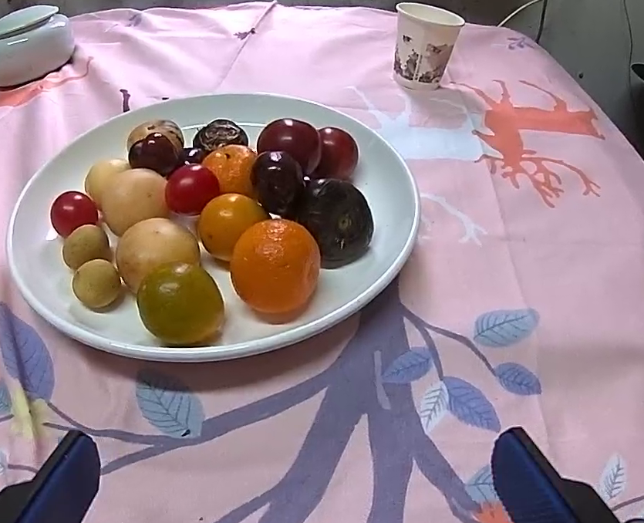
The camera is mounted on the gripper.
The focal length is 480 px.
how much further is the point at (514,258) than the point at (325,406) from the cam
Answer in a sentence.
Seen from the camera, the point at (514,258) lies further off than the point at (325,406) by about 2.9 inches.
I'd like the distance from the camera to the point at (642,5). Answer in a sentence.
The distance between the lens and the point at (642,5) is 36.8 inches.
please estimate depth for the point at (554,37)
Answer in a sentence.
Looking through the camera, the point at (554,37) is about 41.1 inches away.
